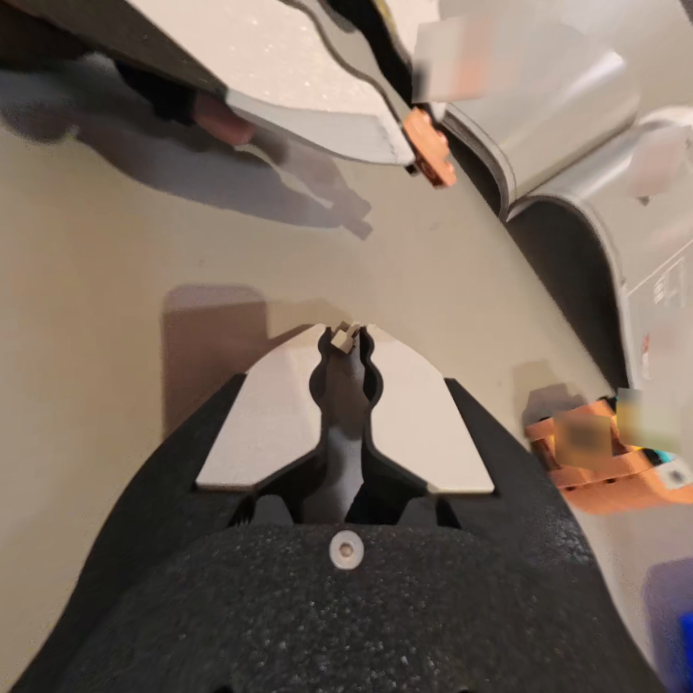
Q: How far apart are the point at 374,475 and the point at 473,154 in real space, point to point?
A: The distance is about 20.4cm.
Q: The point at 96,188 is how far from the camera?
A: It's roughly 14.2cm from the lens.
Q: Estimate the distance between the camera and the point at 73,580.
A: Roughly 12.1cm from the viewpoint.
Q: Straight-line distance, the point at 96,188 to the point at 117,484?
A: It comes to 14.1cm.
Q: What's the distance from my viewpoint to the point at 374,475?
A: It's about 7.3cm away.
Q: whether the point at 473,154 is farther from the viewer than the point at 85,362
(yes/no)
A: yes
Q: How far from the camera would you say the point at 117,484 is?
A: I'd estimate 12.9cm.
